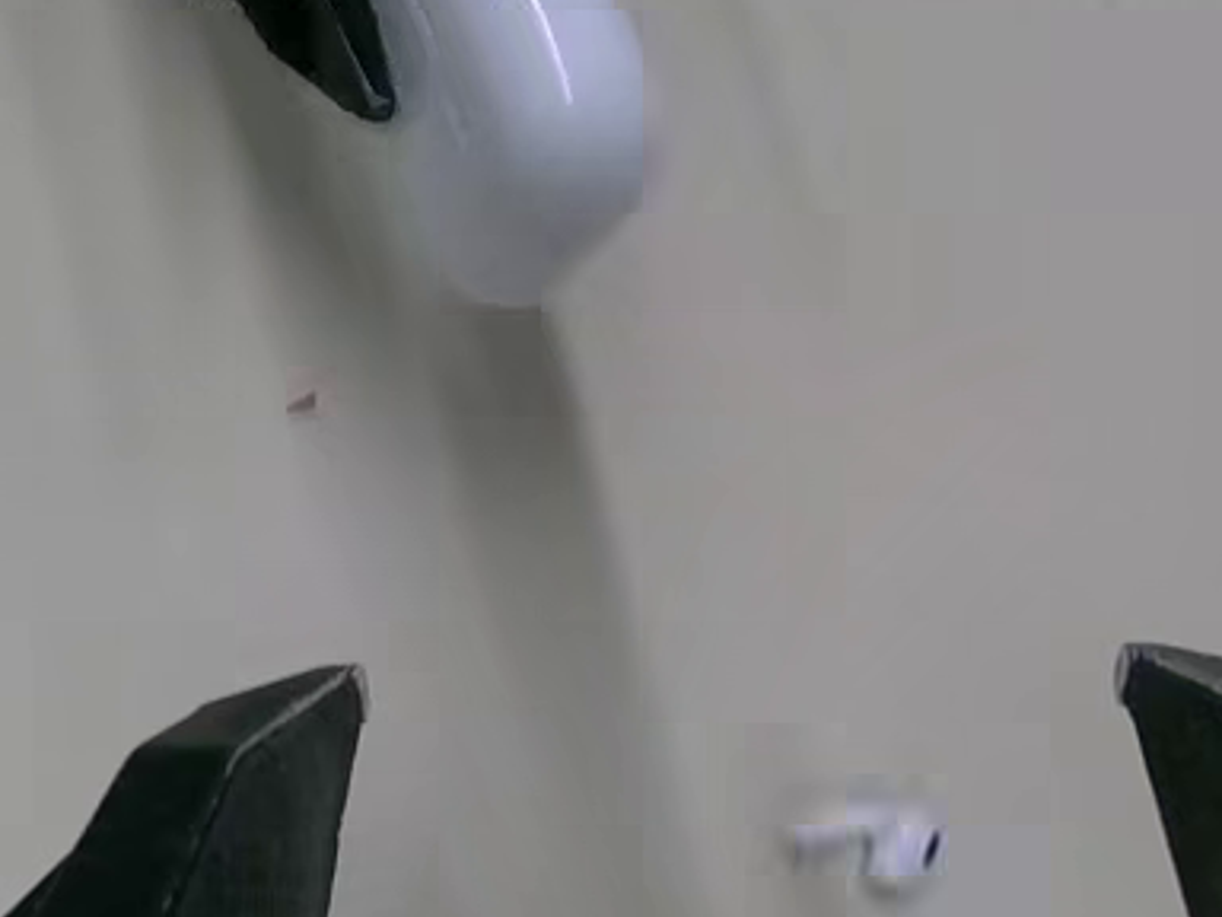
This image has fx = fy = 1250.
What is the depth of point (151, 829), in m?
0.070
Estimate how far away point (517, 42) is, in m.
0.147
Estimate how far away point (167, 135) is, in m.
0.240
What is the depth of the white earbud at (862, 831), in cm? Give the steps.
Actual span ≈ 2.7 cm
Opposite edges: (815, 813), (939, 862)
Span in the image = √((939 − 815)² + (862 − 813)²) = 133 px
Depth = focal length × actual span ÷ span in the image = 1250 × 2.7 ÷ 133 = 25.4 cm
